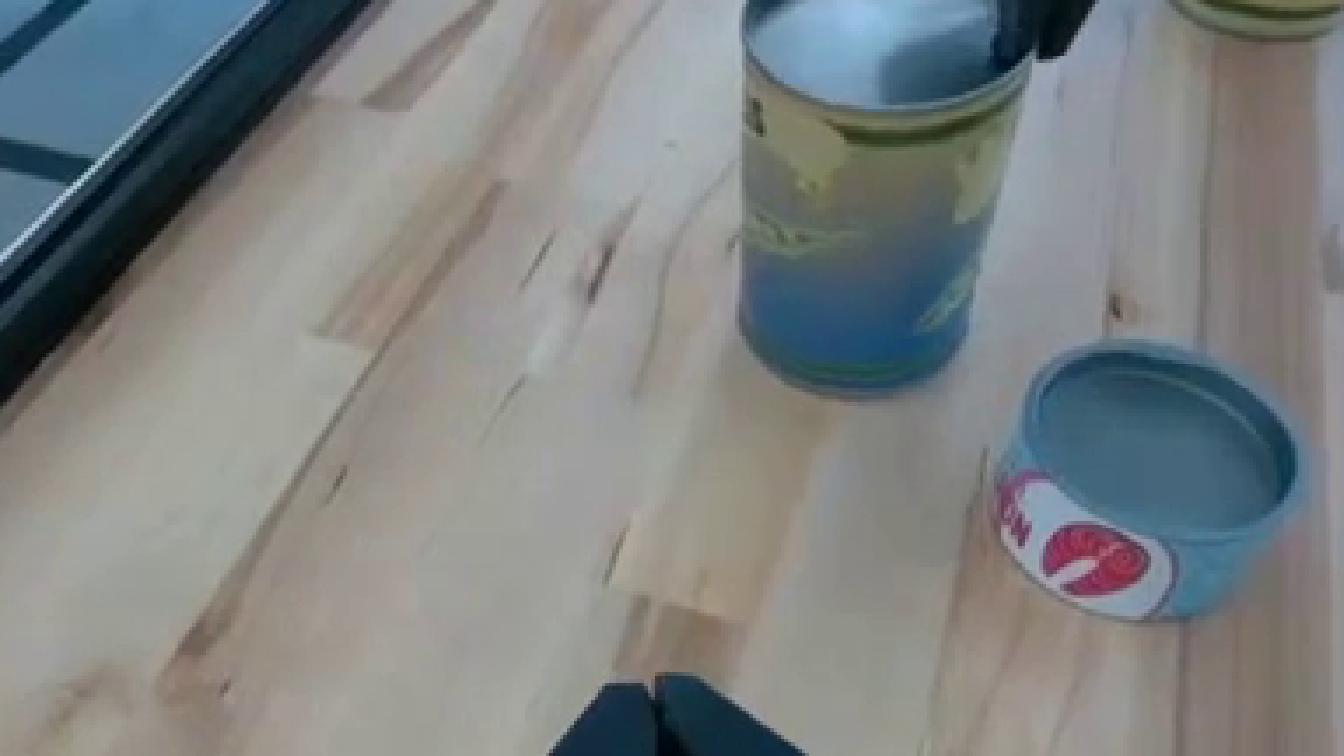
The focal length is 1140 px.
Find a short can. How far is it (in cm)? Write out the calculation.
Location: (1153, 460)
Endpoints: (1082, 608), (1207, 358)
Apparent size = sqrt((1207 - 1082)**2 + (608 - 358)**2) = 280 px
Real size ~ 7.1 cm
Depth = focal length * real size / apparent size = 1140 * 7.1 / 280 = 28.9 cm
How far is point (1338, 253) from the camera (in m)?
0.35
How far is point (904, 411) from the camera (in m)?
0.32
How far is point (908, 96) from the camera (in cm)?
25.1
